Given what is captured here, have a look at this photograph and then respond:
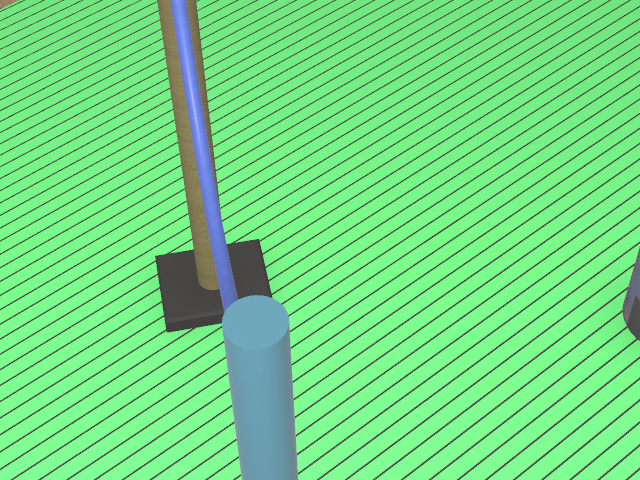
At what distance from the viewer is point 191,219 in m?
0.815

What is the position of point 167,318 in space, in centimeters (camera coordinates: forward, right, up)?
(85.1, -10.8, -5.6)

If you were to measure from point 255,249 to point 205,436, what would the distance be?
0.508ft

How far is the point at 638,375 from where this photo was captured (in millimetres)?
832

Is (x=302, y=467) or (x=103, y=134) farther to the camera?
(x=103, y=134)

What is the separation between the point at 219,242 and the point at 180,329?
0.222 meters

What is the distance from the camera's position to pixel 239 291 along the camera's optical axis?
2.842 ft

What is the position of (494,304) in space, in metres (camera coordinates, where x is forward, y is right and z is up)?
(0.874, 0.127, -0.047)

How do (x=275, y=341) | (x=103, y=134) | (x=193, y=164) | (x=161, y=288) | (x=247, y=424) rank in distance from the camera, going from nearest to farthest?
(x=275, y=341) → (x=247, y=424) → (x=193, y=164) → (x=161, y=288) → (x=103, y=134)

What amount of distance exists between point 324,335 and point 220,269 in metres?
0.233

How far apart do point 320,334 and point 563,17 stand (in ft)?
1.360

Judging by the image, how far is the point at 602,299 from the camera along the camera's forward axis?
87.5 centimetres

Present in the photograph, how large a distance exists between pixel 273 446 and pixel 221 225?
216mm

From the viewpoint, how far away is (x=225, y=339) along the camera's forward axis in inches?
16.62

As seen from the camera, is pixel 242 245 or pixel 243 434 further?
pixel 242 245

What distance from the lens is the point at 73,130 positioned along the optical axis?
0.999 meters

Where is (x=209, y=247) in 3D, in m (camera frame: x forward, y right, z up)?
(0.832, -0.077, -0.005)

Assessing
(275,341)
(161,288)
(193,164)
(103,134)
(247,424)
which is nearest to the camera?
(275,341)

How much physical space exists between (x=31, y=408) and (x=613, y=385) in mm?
400

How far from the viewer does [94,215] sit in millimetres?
937

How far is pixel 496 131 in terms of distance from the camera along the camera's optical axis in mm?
991

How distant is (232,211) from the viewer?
937 millimetres

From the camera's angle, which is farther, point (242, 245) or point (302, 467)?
point (242, 245)
